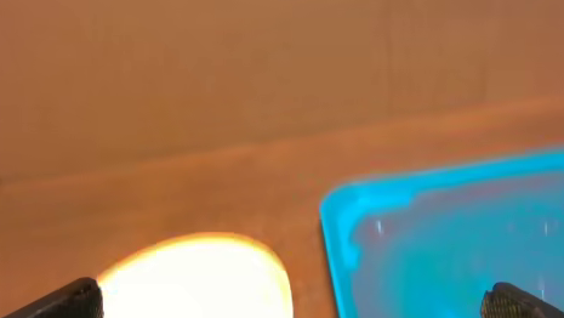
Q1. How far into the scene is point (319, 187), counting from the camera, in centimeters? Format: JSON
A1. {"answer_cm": 47.0}

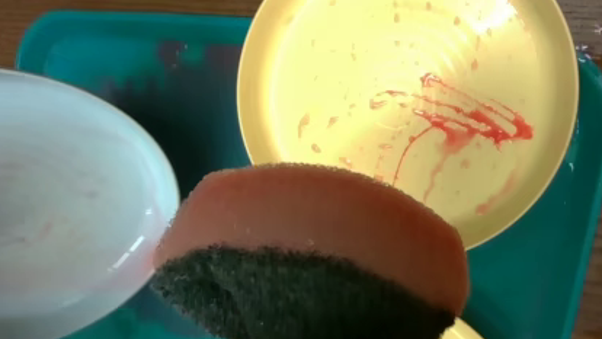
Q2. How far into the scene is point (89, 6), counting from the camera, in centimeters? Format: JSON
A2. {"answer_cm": 35.6}

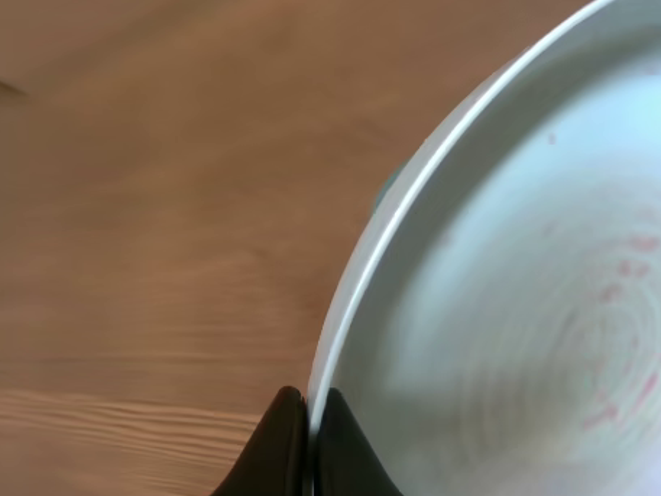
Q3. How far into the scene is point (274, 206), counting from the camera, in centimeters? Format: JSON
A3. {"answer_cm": 35.2}

